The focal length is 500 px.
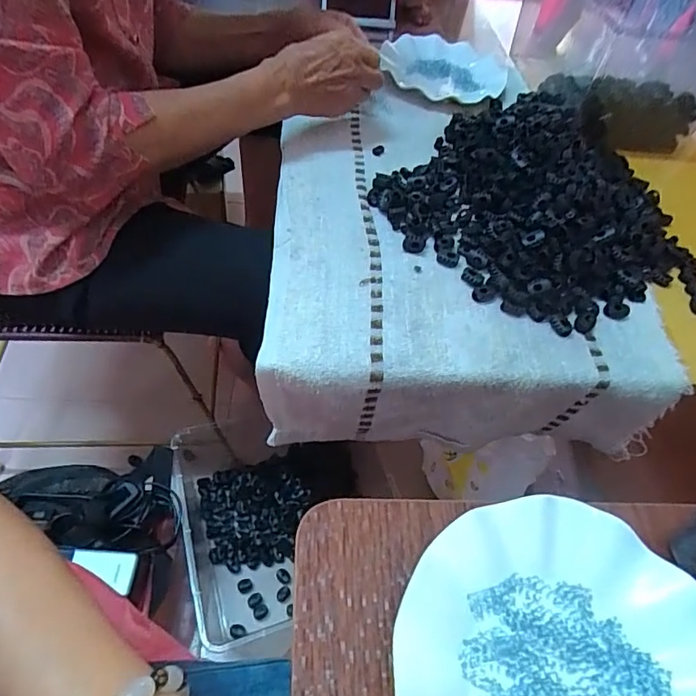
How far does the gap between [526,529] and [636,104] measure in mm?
570

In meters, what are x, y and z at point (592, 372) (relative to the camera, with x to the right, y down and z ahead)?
(0.211, 0.021, 0.431)

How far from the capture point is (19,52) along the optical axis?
0.364 m

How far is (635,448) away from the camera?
0.516 metres

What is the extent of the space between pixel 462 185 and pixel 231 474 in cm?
55.9

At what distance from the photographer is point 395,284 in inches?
18.34

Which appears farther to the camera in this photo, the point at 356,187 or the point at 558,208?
the point at 356,187

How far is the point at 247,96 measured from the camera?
486mm

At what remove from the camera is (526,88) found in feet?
2.265

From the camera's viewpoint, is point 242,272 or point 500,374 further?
point 242,272

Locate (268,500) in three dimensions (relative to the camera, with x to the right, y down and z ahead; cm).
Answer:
(-12.6, 24.3, 79.8)

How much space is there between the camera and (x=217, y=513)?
0.784 meters

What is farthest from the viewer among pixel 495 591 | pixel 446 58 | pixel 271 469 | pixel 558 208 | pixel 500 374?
pixel 271 469

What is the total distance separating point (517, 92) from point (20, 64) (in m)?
0.588

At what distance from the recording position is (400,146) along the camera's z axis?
0.593m

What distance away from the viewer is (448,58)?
0.702m

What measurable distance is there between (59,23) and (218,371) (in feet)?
1.837

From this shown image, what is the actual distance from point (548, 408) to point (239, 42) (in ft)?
1.957

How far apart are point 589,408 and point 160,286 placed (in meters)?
0.447

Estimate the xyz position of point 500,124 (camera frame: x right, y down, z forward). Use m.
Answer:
(0.170, -0.251, 0.560)

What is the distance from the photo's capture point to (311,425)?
48.9 cm

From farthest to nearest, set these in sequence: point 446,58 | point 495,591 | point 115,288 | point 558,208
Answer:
point 446,58 → point 115,288 → point 558,208 → point 495,591

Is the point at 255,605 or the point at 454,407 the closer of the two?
the point at 454,407
